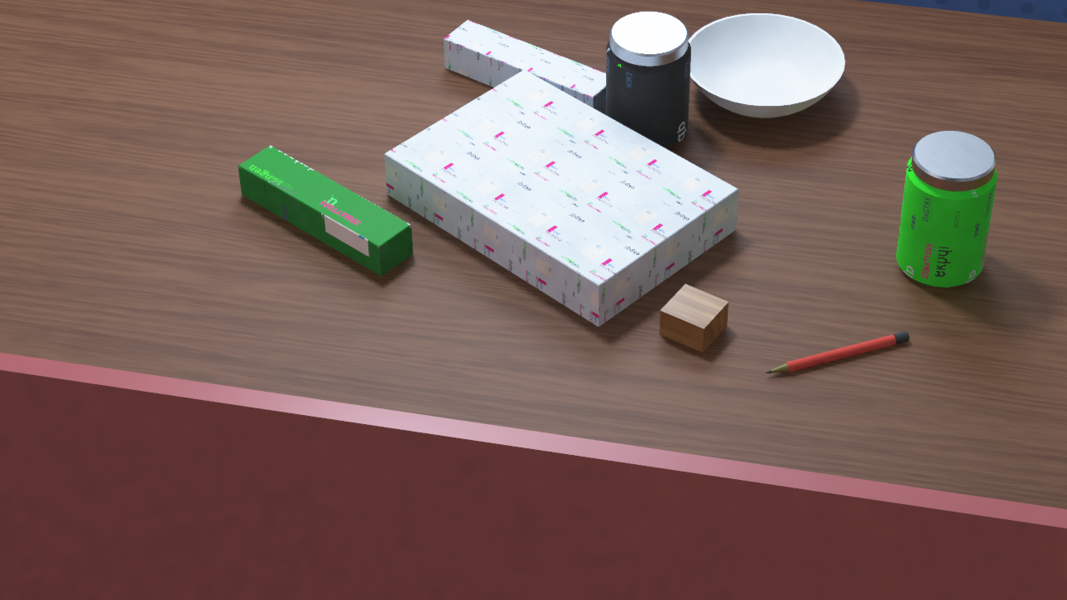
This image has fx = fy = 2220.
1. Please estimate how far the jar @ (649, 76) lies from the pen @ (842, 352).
0.36 m.
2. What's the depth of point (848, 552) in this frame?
1.75 m.
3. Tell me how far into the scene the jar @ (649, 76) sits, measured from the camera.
2.16 m.
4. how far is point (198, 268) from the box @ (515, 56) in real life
0.42 m.
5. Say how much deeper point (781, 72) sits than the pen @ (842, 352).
0.33 m.
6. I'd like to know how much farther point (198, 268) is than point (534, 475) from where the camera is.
0.33 m.
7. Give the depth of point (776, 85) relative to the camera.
2.30 m.
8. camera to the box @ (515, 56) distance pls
2.29 m.
